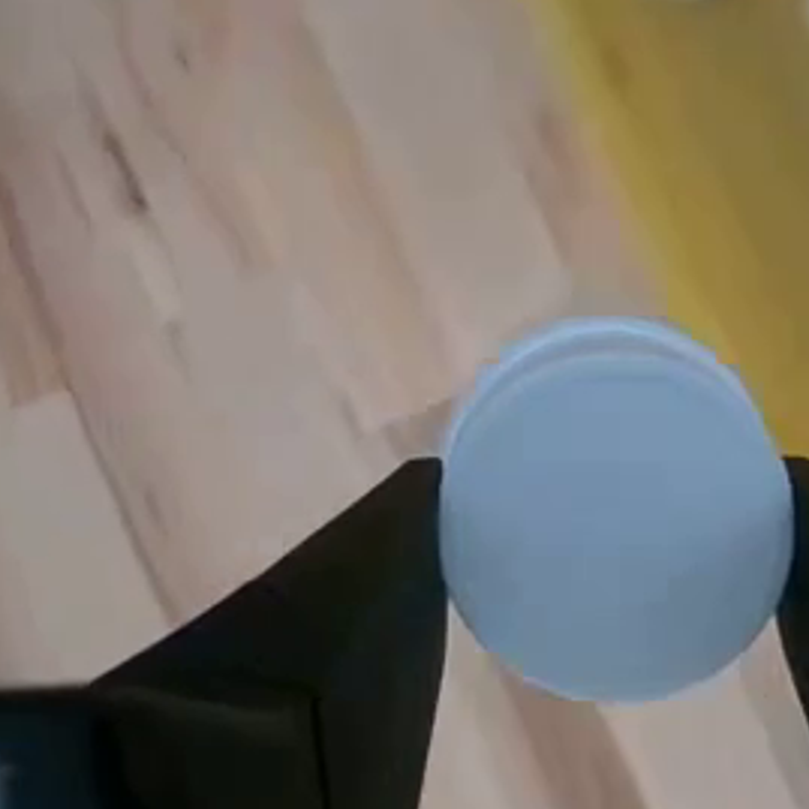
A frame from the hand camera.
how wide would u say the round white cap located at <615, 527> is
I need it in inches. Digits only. 1.3
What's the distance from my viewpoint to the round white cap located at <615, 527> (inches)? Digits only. 3.8
